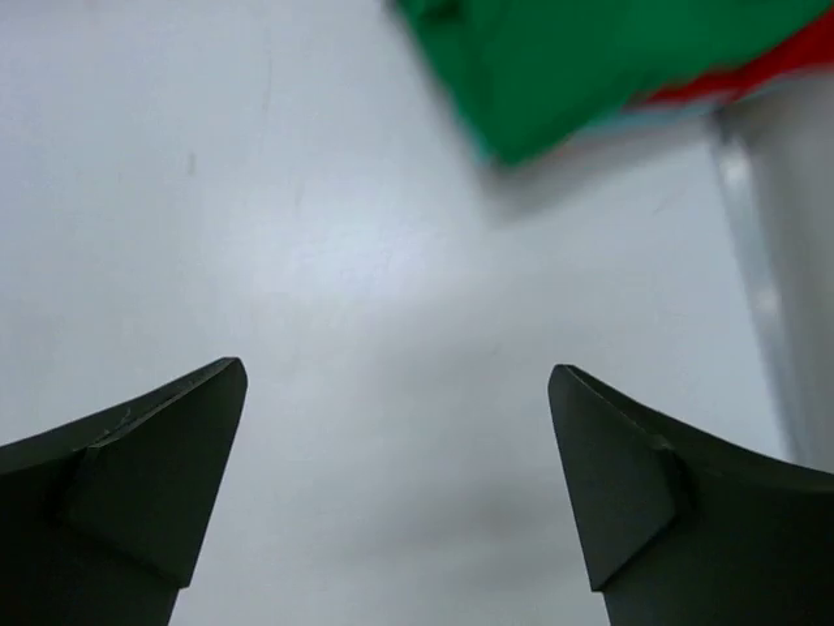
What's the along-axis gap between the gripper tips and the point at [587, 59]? 237 mm
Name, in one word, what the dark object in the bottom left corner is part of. Gripper
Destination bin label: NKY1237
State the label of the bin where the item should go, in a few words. Bin NKY1237
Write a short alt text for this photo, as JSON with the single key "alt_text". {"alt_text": "Blurry view between two dark gripper fingers of a pale, shiny surface with green and red material at the upper right."}
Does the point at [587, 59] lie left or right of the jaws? Right
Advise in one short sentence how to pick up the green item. Pinch a loose edge or fold gently and lift it slowly, so the red material beside it isn't dragged along.
